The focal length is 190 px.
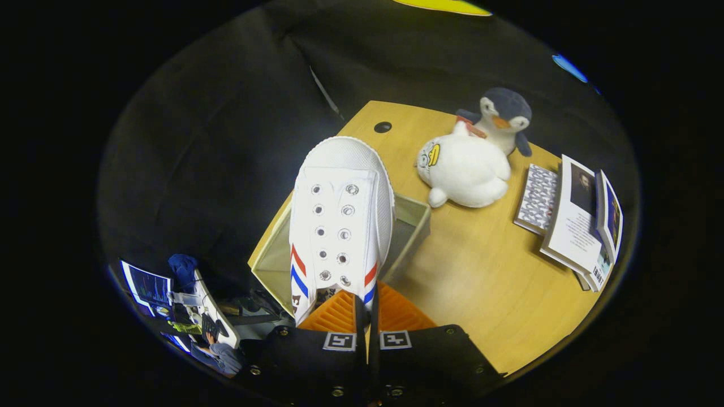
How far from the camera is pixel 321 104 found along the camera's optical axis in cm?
77.5

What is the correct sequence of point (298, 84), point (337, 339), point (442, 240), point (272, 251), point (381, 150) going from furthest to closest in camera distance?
point (298, 84)
point (381, 150)
point (442, 240)
point (272, 251)
point (337, 339)

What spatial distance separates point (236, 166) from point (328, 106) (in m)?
0.571

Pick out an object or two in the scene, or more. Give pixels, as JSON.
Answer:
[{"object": "screen", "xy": [148, 288]}]

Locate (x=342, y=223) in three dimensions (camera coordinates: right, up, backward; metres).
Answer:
(-0.017, -0.009, -0.119)

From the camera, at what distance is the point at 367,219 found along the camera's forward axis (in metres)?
0.117

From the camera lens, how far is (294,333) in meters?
0.063

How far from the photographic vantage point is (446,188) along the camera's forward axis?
0.316m

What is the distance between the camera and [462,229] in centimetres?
34.0

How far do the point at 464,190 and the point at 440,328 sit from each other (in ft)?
0.932

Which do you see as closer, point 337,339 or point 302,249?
point 337,339

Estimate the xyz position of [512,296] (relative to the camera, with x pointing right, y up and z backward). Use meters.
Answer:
(0.291, -0.197, -0.247)

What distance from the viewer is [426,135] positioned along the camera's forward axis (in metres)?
0.470

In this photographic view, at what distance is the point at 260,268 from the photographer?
288mm

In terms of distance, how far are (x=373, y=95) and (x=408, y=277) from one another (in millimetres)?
746

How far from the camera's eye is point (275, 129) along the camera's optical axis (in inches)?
27.48

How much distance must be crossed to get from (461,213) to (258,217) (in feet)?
3.117

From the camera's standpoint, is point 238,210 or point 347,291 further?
point 238,210
